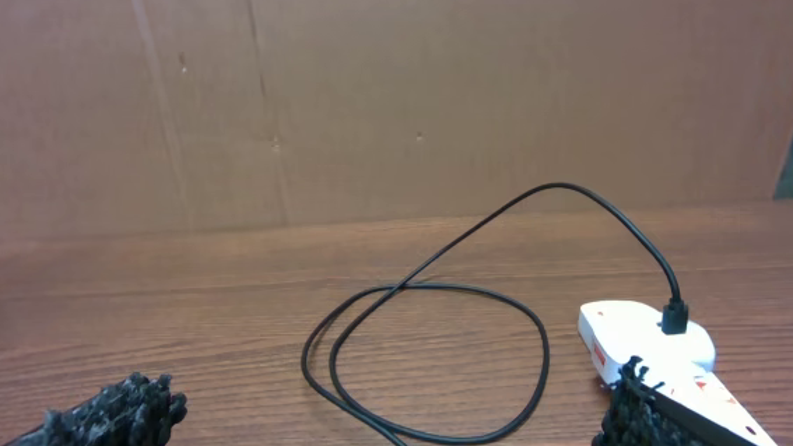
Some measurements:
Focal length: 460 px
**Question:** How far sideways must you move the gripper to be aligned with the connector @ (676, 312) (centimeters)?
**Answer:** Right by 18.3 cm

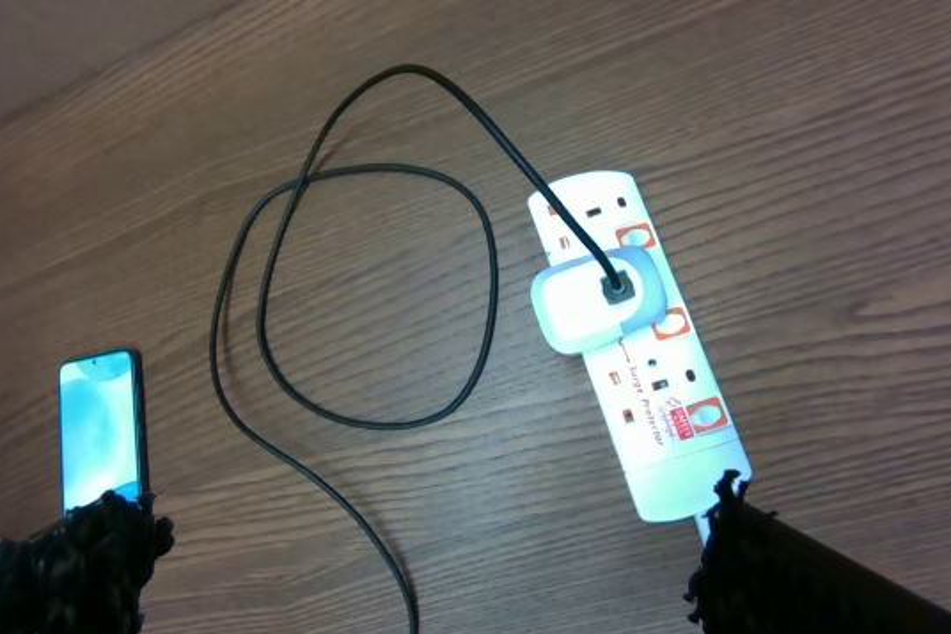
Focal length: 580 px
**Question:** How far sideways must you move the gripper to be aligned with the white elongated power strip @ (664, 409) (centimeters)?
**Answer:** Right by 12.8 cm

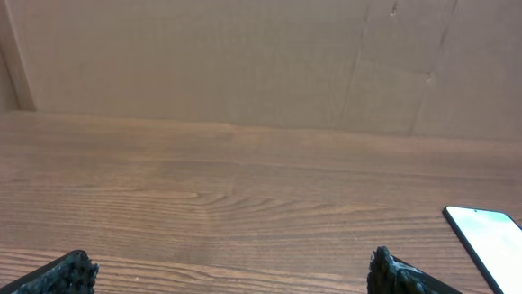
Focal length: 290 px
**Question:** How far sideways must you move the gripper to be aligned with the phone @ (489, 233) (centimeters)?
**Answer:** Right by 29.9 cm

